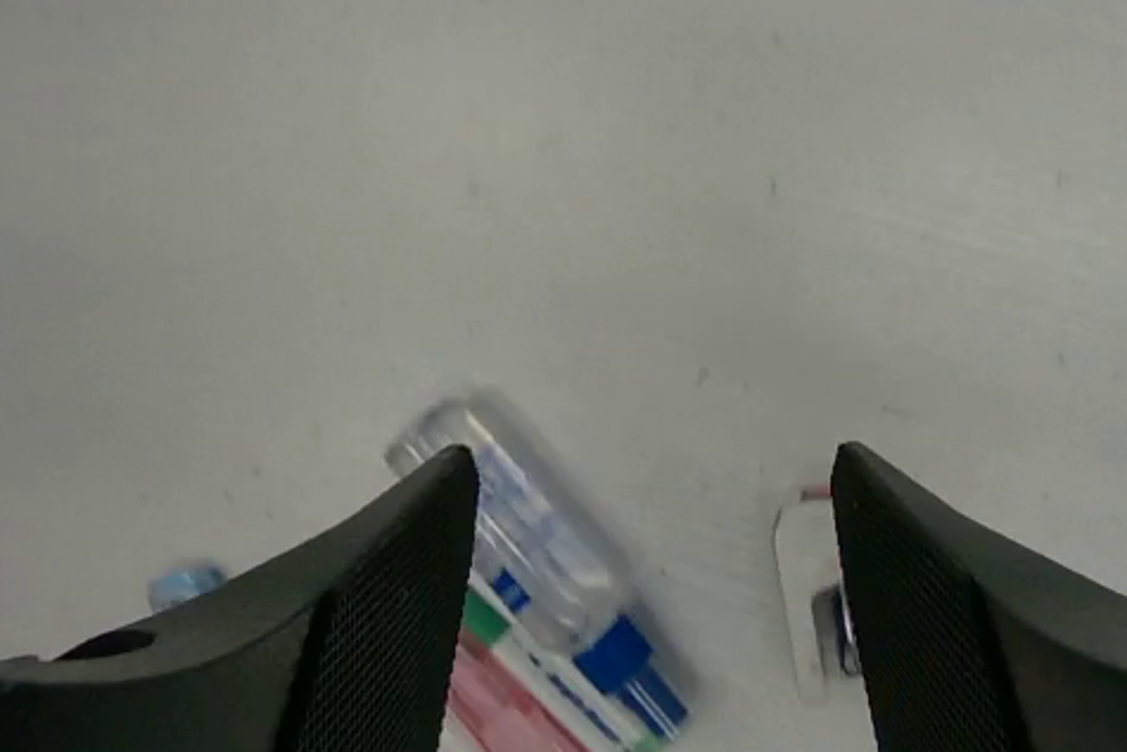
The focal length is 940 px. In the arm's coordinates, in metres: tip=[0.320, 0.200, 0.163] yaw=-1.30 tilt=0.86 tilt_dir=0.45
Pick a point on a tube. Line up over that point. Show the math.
Tube: at (539, 561)
Going straight down, the gripper lands at: (761, 361)
Offset right in the image ≈ -0.072 m
Offset up in the image ≈ -0.066 m
Image right, in the arm's axes = (cos(yaw), sin(yaw)) = (cos(-1.30), sin(-1.30)) = (0.267, -0.964)
Image up, in the arm's axes = (-sin(yaw), cos(yaw)) = (0.964, 0.267)
Move = offset right × image right + offset up × image up = -0.072 × (0.267, -0.964) + (-0.066) × (0.964, 0.267) = (-0.083, 0.052) m
New position = tip + move = (0.320, 0.200) + (-0.083, 0.052) = (0.237, 0.252) m
Length of the move = √((-0.083)² + 0.052²) = 0.098 m
Lined up before moving (within 0.02 m)? 0.098 ≥ 0.02, so no
